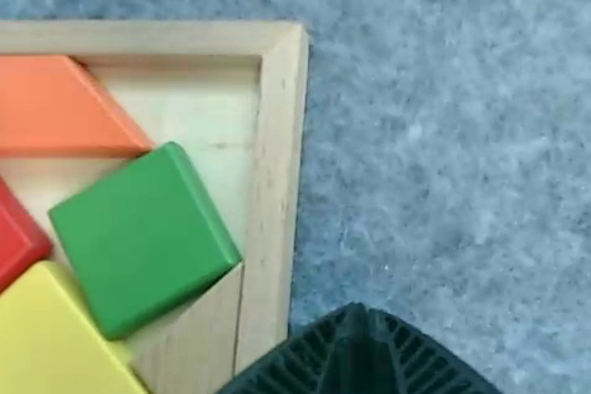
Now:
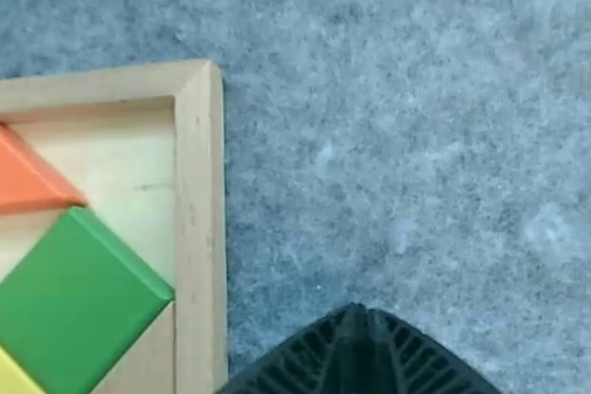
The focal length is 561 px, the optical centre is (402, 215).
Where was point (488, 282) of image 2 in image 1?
[560, 283]
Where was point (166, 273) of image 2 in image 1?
[235, 235]
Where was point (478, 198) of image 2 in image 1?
[559, 197]
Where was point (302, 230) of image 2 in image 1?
[375, 208]
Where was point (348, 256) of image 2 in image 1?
[420, 240]
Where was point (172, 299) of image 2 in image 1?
[240, 262]
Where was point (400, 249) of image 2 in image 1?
[478, 239]
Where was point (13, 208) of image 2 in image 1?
[88, 151]
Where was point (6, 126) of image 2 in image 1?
[86, 67]
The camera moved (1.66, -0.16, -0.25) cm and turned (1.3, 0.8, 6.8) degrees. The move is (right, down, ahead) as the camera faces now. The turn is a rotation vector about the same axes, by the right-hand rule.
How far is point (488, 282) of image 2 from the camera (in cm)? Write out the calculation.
Same point in image 1: (560, 283)
Lens distortion: small
Corrected for the turn = (560, 283) rotated by (-1.3, -0.8, -6.8) degrees = (560, 277)
Shift in x = 560 - 488 = 72 px
Pixels from centre = 560 - 402 = 158 px
Depth = (focal length · move right - pixels from centre · move ahead) / shift = (561 · 1.66 - 158 · (-0.25)) / 72 = (931.26 - (-39.5)) / 72 = 970.76 / 72 = 13.5 cm
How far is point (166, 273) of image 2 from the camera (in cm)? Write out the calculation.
Same point in image 1: (235, 235)
Lens distortion: small
Corrected for the turn = (235, 235) rotated by (-1.3, -0.8, -6.8) degrees = (231, 268)
Shift in x = 231 - 166 = 65 px
Pixels from centre = 231 - 402 = -171 px
Depth = (focal length · move right - pixels from centre · move ahead) / shift = (561 · 1.66 - (-171) · (-0.25)) / 65 = (931.26 - 42.75) / 65 = 888.51 / 65 = 13.7 cm
